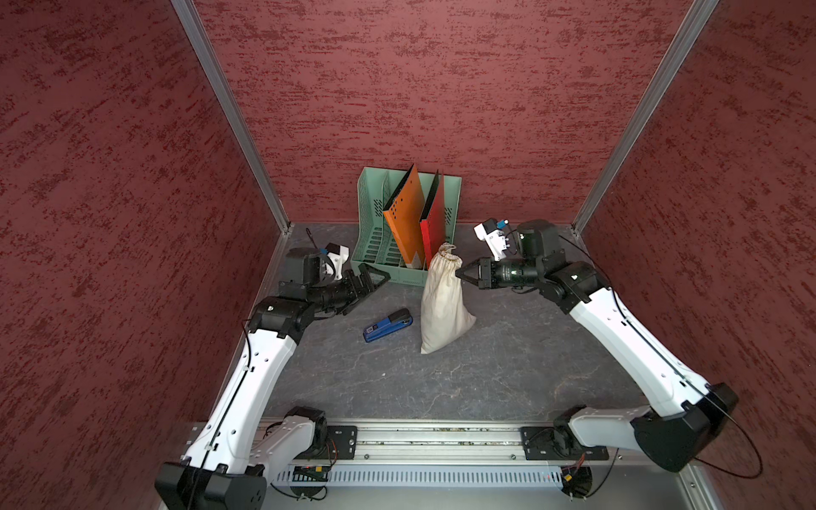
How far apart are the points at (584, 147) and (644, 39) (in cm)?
30.4
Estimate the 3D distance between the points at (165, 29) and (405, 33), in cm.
53.8
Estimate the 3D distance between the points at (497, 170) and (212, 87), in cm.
88.2
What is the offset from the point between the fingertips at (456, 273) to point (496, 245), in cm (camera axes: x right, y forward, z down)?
7.6, -5.5, -6.1
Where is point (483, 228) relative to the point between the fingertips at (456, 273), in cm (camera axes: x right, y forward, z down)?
5.0, -4.4, -9.6
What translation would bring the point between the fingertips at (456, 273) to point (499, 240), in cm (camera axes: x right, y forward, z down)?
8.3, -5.4, -7.1
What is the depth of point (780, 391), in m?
0.574
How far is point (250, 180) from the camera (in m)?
1.032
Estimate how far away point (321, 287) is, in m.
0.600
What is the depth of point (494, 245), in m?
0.638
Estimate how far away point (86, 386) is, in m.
0.523
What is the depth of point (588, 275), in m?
0.508
